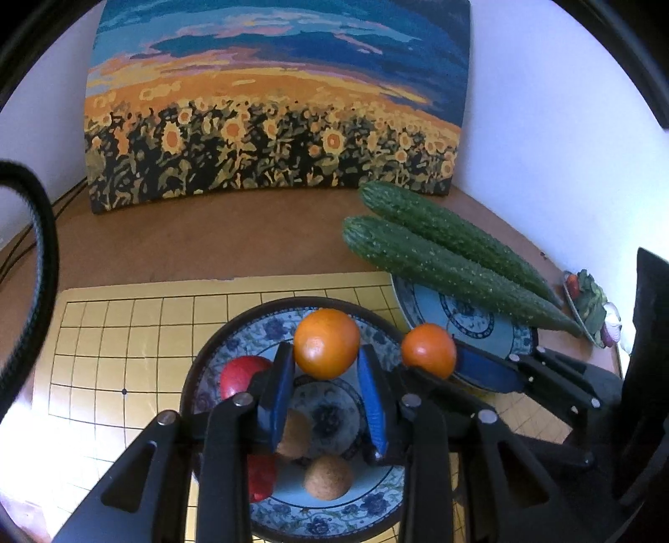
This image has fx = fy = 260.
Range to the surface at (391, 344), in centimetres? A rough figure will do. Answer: It's roughly 16 centimetres from the lens.
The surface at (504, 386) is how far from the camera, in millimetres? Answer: Close to 110 millimetres.
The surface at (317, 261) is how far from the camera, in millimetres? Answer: The surface at (317, 261) sits about 212 millimetres away.
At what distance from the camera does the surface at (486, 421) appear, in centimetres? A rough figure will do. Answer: The surface at (486, 421) sits about 6 centimetres away.
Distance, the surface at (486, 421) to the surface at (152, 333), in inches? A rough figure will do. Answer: Straight line: 7 inches.
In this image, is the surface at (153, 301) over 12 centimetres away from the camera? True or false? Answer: True
